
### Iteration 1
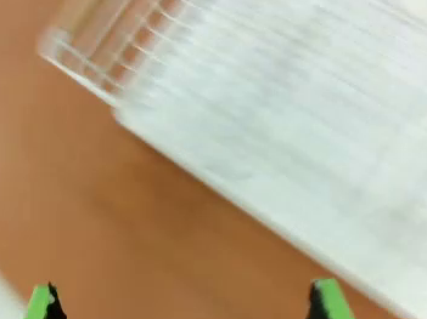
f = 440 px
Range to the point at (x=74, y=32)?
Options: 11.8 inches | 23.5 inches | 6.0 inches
23.5 inches
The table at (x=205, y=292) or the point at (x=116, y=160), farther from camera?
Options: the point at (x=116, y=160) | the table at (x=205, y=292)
the point at (x=116, y=160)
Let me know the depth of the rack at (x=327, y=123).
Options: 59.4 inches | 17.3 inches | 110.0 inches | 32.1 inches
17.3 inches

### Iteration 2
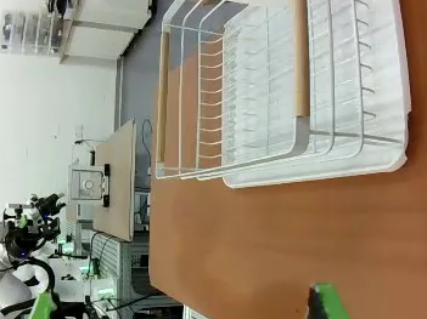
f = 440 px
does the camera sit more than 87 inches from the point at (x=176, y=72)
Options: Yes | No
No
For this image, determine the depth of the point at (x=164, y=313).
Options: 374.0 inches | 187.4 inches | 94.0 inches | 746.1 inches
94.0 inches
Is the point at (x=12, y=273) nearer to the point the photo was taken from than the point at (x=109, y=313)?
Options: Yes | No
Yes

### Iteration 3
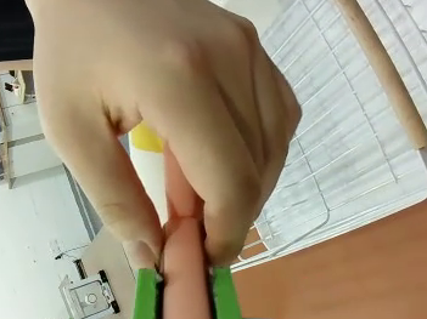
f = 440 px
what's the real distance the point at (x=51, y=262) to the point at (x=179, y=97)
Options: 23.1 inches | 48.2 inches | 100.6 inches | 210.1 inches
210.1 inches
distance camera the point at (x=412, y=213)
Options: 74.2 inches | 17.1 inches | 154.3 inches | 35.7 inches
17.1 inches
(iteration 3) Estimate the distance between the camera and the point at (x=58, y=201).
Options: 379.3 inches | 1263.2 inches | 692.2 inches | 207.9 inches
207.9 inches
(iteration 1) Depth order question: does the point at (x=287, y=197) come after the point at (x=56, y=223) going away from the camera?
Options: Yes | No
No
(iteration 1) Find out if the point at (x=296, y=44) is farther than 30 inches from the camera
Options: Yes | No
No
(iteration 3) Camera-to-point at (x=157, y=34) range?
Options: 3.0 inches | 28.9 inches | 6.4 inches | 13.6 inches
6.4 inches
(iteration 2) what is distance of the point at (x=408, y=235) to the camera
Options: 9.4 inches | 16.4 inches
16.4 inches
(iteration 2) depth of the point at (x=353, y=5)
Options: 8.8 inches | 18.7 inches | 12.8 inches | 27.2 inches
18.7 inches
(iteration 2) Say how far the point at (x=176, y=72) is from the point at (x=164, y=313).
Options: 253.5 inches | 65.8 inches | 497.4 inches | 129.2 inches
65.8 inches
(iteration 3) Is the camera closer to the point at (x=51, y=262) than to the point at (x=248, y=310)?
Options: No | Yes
No
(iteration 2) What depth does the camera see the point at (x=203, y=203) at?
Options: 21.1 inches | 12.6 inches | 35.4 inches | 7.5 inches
35.4 inches
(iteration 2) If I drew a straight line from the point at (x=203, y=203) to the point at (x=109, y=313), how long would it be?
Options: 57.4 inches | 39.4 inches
57.4 inches
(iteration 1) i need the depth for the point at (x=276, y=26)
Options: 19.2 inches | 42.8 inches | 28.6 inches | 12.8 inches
19.2 inches
